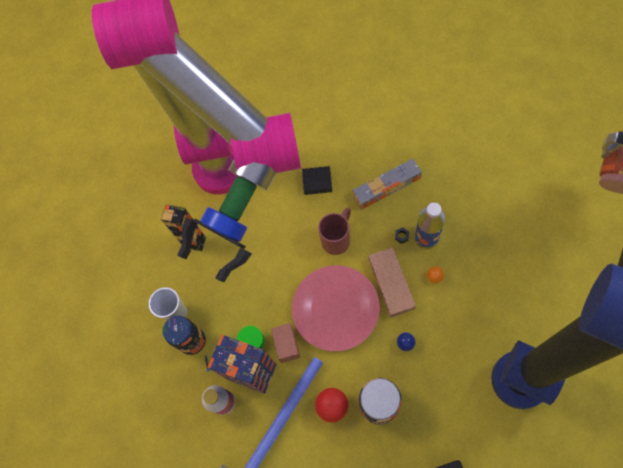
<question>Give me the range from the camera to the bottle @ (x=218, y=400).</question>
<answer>130 centimetres</answer>
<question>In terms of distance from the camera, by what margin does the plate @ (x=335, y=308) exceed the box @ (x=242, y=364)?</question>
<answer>21 centimetres</answer>
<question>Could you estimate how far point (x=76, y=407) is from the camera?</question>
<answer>143 centimetres</answer>
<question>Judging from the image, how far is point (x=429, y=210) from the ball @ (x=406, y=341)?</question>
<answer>30 centimetres</answer>
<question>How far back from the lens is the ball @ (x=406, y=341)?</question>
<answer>137 centimetres</answer>
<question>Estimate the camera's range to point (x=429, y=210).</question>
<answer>133 centimetres</answer>
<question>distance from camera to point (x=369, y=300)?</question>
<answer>144 centimetres</answer>
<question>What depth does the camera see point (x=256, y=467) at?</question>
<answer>133 centimetres</answer>
